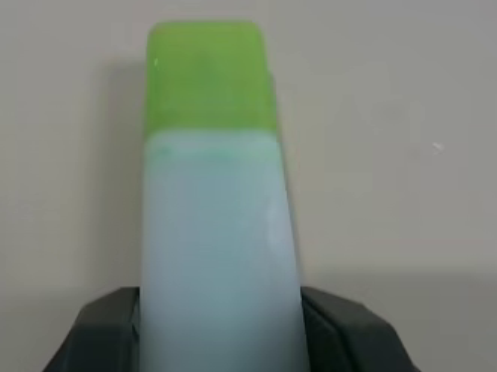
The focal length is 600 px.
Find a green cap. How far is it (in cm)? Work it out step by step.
Location: (207, 78)
Endpoints: (147, 79), (267, 74)
Apparent size = sqrt((267 - 147)^2 + (79 - 74)^2) = 120 px
Physical size ≈ 2.3 cm
Depth = focal length * physical size / apparent size = 600 * 2.3 / 120 = 11.5 cm
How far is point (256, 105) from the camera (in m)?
0.109
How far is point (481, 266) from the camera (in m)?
0.107
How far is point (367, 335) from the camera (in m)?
0.074
